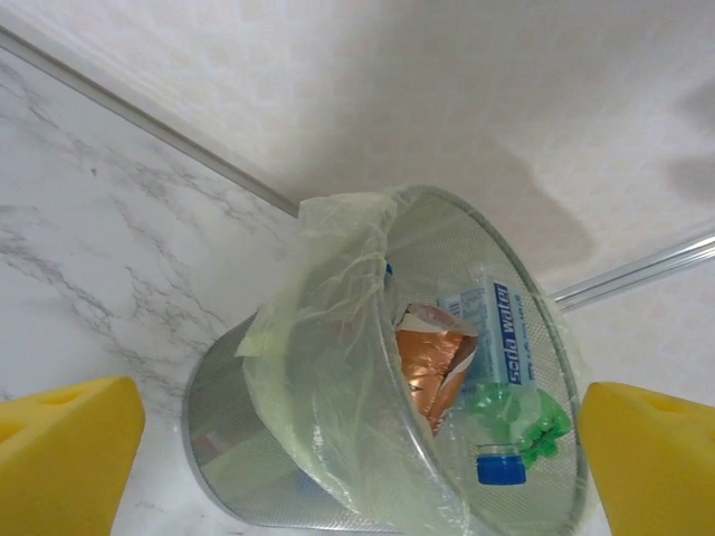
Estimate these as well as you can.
how much do i slide the jaws over and up or down so they're lined up on the blue cap at [497, 469]
Report lengths in mm.
96 millimetres to the right and 200 millimetres down.
What is the depth gap between the gripper fingertips and the blue cap at [497, 469], along the approach direction only, in mm?
Estimated 127 millimetres.
